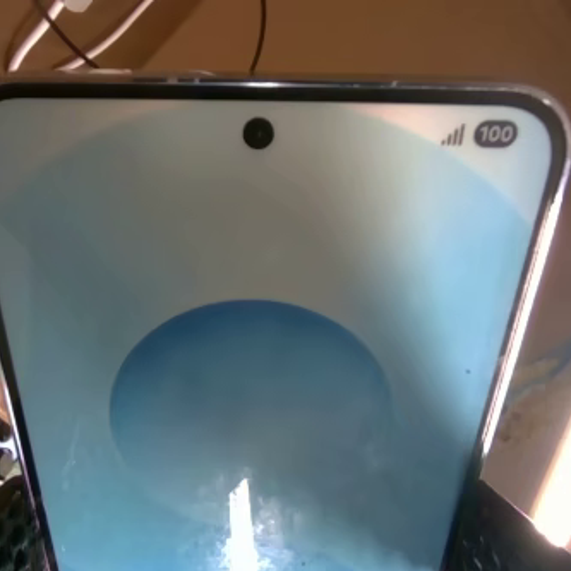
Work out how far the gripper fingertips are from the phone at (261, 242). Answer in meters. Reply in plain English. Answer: The separation between the fingertips and the phone at (261, 242) measures 0.050 m.
